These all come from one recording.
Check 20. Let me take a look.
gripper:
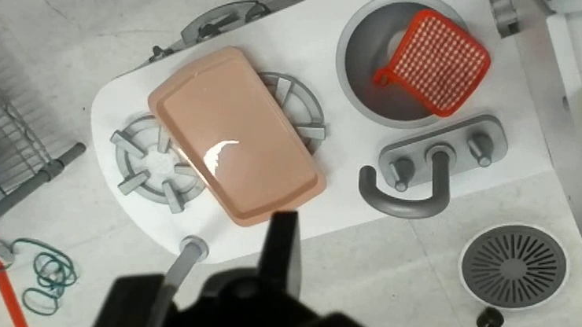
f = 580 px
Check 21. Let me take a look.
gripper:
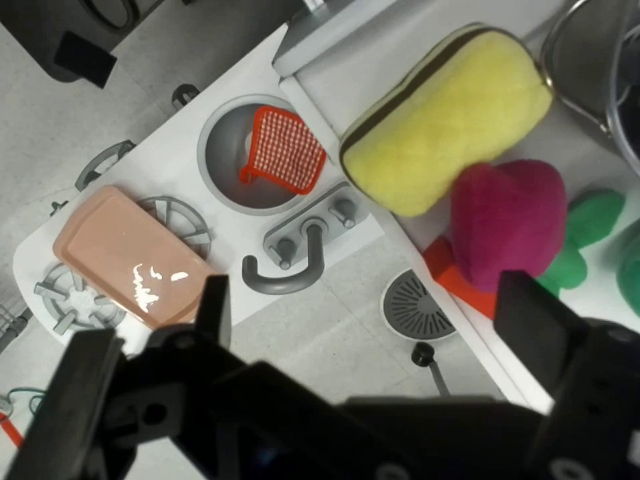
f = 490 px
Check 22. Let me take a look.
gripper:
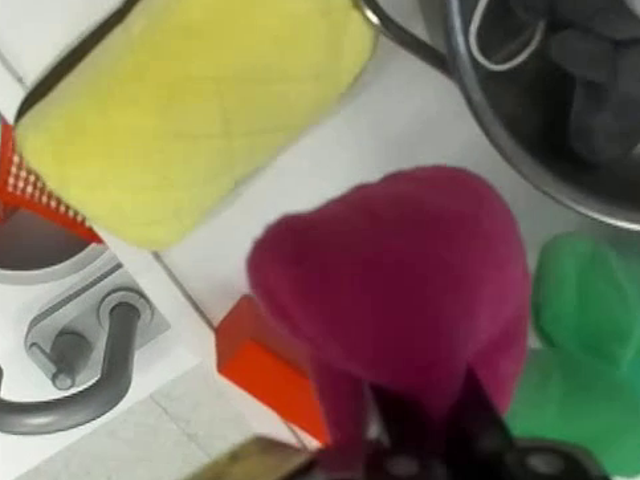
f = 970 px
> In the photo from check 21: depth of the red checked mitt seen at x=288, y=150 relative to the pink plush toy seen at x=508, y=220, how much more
Roughly 448 mm.
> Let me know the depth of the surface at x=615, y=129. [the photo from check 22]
Roughly 243 mm.
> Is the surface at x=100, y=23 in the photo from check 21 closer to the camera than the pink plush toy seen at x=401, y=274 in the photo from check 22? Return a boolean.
False
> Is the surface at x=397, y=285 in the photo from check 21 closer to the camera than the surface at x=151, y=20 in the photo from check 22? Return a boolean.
False
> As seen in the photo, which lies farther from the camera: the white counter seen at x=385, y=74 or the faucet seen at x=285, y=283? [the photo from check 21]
The faucet.
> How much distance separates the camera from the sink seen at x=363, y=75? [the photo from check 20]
Roughly 722 mm.
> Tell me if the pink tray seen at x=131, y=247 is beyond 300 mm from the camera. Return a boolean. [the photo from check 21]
True
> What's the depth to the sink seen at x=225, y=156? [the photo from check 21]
Roughly 674 mm.
